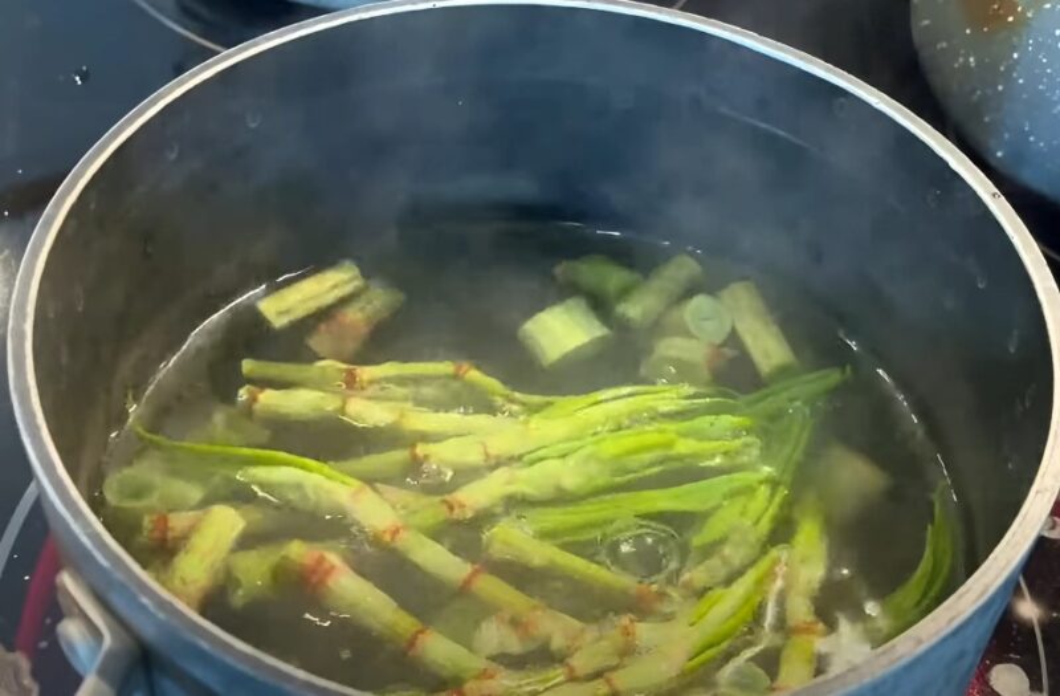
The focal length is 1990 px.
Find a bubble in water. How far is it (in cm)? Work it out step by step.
Pixel: (643, 552)
Edge pixels: (603, 550), (680, 552)
Apparent size = √((680 - 603)² + (552 - 550)²) = 77 px
Real size ≈ 1.8 cm
Distance = focal length × real size / apparent size = 1990 × 1.8 / 77 = 46.5 cm
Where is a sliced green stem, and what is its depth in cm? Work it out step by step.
Pixel: (587, 471)
Edge pixels: (410, 519), (754, 439)
Apparent size = √((754 - 410)² + (519 - 439)²) = 353 px
Real size ≈ 8.4 cm
Distance = focal length × real size / apparent size = 1990 × 8.4 / 353 = 47.4 cm
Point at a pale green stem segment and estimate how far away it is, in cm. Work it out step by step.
Pixel: (528, 436)
Edge pixels: (337, 468), (726, 401)
Apparent size = √((726 - 337)² + (468 - 401)²) = 395 px
Real size ≈ 9.5 cm
Distance = focal length × real size / apparent size = 1990 × 9.5 / 395 = 47.9 cm
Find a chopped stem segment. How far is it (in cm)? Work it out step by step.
Pixel: (407, 544)
Edge pixels: (248, 467), (577, 634)
Apparent size = √((577 - 248)² + (634 - 467)²) = 369 px
Real size ≈ 8.4 cm
Distance = focal length × real size / apparent size = 1990 × 8.4 / 369 = 45.3 cm
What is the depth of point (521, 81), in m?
0.52
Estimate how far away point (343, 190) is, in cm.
52.7
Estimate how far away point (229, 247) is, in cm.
51.7
